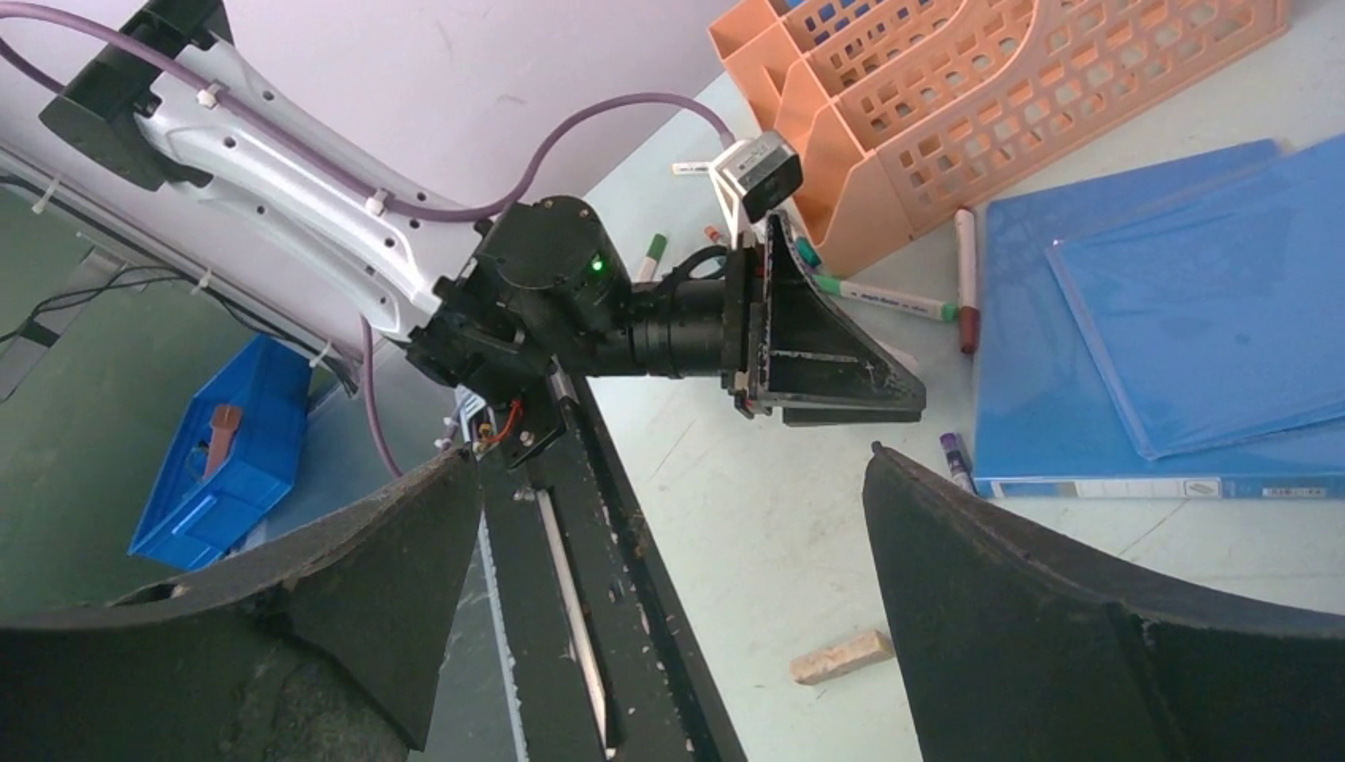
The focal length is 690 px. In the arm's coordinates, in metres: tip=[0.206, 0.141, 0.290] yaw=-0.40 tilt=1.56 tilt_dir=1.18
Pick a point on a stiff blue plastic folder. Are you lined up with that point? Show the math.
Stiff blue plastic folder: pixel (1203, 286)
Going straight down, the gripper lands at: (977, 709)
Error right in the image ≈ 0.173 m
Error up in the image ≈ 0.186 m
Image right, in the arm's axes = (cos(yaw), sin(yaw)) = (cos(-0.40), sin(-0.40)) = (0.921, -0.389)
Image up, in the arm's axes = (-sin(yaw), cos(yaw)) = (0.389, 0.921)
Move = error right * image right + error up * image up = 0.173 * (0.921, -0.389) + 0.186 * (0.389, 0.921) = (0.232, 0.104) m
Goal = tip + move = (0.206, 0.141) + (0.232, 0.104) = (0.438, 0.245) m
Length of the move = sqrt(0.232^2 + 0.104^2) = 0.254 m
Lined up (within 0.02 m)? 0.254 >= 0.02, so no
